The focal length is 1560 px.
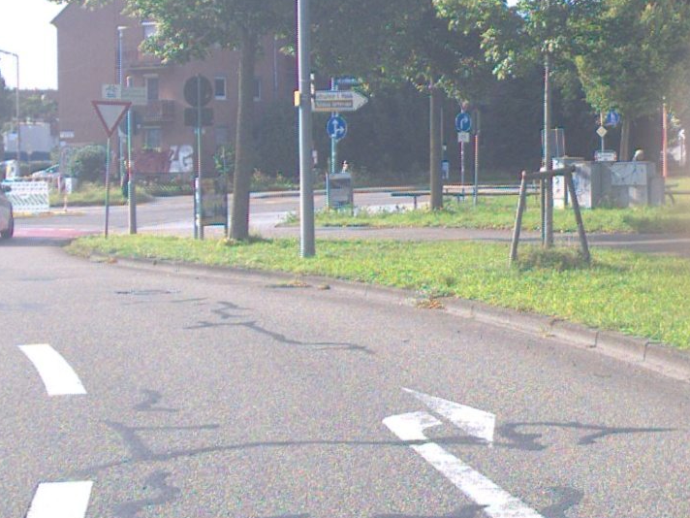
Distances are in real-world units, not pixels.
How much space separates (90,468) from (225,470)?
69 centimetres

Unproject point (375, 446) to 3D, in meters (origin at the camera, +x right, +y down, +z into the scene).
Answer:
(0.17, 0.95, 8.45)

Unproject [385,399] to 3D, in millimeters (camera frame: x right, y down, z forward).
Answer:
(264, 855, 10202)

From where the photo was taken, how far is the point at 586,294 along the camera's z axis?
15734mm

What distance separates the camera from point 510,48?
19.2 m

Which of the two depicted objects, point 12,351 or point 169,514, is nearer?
point 169,514

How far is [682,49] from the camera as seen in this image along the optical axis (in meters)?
74.9

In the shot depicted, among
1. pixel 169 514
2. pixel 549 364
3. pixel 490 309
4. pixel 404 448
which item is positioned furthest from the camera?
pixel 490 309

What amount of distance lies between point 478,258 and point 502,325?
6395 mm

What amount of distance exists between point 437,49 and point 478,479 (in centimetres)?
3212

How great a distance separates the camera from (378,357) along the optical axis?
12.3m

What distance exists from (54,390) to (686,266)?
988cm

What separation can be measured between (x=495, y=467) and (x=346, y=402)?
229 centimetres

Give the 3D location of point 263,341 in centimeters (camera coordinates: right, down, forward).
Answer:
(-67, 66, 1352)

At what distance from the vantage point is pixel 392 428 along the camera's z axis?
9.15m

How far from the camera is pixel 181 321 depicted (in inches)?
605

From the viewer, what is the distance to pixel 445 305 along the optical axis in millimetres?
16541

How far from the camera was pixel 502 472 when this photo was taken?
7.67m

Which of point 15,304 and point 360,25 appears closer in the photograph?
point 15,304

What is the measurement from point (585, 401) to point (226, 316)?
21.7 ft

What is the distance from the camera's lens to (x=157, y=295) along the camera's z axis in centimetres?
1878

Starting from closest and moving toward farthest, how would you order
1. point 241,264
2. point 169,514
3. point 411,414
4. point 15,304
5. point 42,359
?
point 169,514 → point 411,414 → point 42,359 → point 15,304 → point 241,264

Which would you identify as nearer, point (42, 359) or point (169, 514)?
point (169, 514)
